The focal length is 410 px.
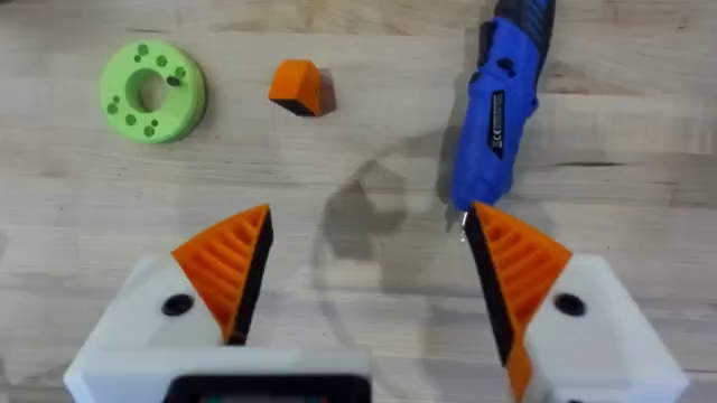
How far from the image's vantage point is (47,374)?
39.8 centimetres

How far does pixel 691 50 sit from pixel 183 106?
16.62 inches

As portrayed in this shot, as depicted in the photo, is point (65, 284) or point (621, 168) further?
point (65, 284)

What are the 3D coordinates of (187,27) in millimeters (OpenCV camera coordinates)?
(-157, -151, 365)

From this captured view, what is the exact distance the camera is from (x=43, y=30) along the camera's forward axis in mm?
377

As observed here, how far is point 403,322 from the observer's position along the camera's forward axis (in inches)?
14.38

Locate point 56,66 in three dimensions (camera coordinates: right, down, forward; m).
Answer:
(-0.283, -0.119, 0.378)

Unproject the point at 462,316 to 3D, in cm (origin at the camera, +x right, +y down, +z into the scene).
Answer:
(8.7, 10.6, 36.1)

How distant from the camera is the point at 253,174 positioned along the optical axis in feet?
1.21

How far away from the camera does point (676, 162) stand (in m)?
0.34

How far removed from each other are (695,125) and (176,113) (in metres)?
0.43

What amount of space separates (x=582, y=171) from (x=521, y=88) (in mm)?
96

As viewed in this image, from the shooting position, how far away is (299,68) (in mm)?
298

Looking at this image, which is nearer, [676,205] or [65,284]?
[676,205]

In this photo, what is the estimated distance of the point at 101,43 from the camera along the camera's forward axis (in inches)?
14.69

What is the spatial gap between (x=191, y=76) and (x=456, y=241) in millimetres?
268

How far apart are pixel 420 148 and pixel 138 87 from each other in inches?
10.11

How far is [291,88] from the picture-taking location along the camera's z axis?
0.28 meters

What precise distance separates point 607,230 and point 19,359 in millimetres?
560

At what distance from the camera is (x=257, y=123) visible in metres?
0.36
